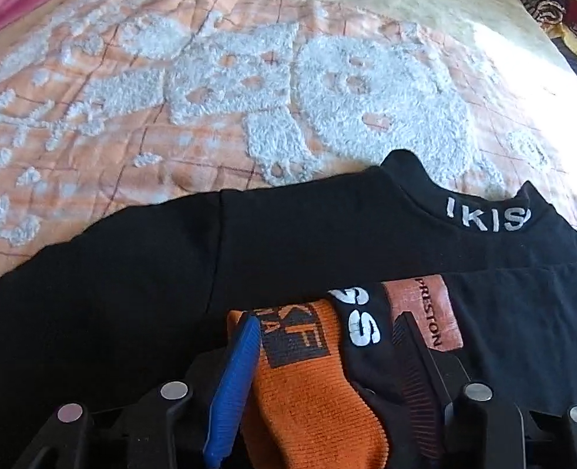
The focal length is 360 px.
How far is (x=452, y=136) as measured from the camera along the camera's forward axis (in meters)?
0.302

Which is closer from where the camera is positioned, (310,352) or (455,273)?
(310,352)

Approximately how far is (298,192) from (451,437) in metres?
0.164

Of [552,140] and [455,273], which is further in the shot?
[552,140]

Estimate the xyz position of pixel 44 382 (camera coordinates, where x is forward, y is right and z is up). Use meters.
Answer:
(0.129, -0.114, -0.067)

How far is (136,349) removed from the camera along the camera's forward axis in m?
0.145

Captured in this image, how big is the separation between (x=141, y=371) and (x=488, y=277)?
0.207 meters

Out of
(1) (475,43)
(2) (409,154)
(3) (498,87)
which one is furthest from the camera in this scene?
(1) (475,43)

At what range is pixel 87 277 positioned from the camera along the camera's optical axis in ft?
0.497

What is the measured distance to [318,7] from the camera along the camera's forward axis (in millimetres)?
387

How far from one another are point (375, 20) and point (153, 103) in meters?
0.318

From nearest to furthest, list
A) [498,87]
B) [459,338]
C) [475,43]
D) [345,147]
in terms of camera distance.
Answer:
[459,338], [345,147], [498,87], [475,43]

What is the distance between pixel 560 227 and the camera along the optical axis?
0.821 feet

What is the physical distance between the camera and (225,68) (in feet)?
0.943

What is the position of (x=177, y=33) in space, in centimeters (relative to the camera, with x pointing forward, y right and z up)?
(30.0, -11.2, 19.3)

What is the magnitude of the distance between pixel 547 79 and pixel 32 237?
0.746 m

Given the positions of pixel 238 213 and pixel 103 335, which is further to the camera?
pixel 238 213

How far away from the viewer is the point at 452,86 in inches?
14.08

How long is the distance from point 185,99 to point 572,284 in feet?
1.113

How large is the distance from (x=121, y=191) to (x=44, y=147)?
0.085m

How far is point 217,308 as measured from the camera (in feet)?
0.542

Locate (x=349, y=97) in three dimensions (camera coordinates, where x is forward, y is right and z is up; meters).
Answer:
(0.293, 0.051, 0.118)

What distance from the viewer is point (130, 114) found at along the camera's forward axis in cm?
24.3
